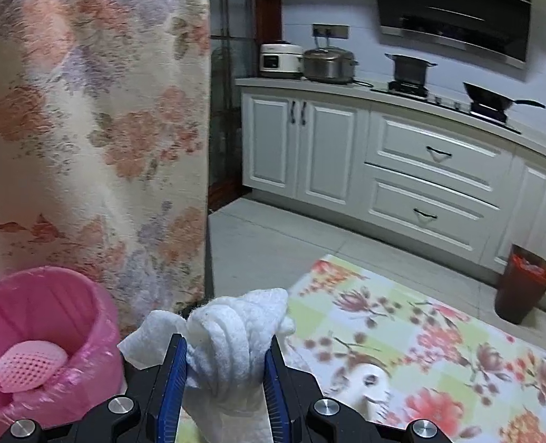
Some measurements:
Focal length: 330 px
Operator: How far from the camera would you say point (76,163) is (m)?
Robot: 0.351 metres
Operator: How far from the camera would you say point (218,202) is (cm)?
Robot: 205.9 centimetres
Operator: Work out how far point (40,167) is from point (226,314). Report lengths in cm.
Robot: 33.9 centimetres
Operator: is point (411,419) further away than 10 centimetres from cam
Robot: yes
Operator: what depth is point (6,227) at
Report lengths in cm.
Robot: 31.4 centimetres
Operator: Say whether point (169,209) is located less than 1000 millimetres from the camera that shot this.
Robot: yes
